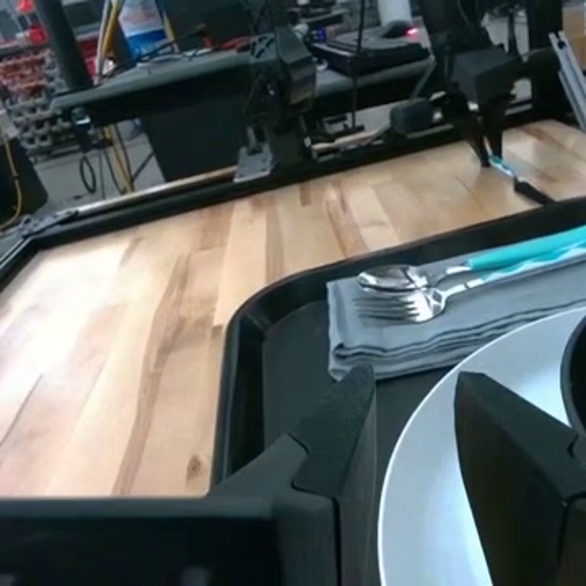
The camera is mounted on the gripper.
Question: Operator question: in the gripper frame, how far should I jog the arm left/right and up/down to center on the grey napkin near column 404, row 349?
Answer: The alignment correction needed for the grey napkin near column 404, row 349 in the gripper's own frame is 1 cm to the right and 9 cm down.

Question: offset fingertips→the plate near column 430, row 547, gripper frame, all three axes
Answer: It needs 1 cm to the right, 11 cm down and 7 cm forward.

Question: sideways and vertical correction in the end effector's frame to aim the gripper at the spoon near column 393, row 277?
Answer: The sideways and vertical offset from the gripper's axis to the spoon near column 393, row 277 is 1 cm to the right and 7 cm down.

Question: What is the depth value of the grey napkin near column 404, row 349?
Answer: 34 cm or so.

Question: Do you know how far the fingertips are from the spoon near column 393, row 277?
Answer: 30 cm.

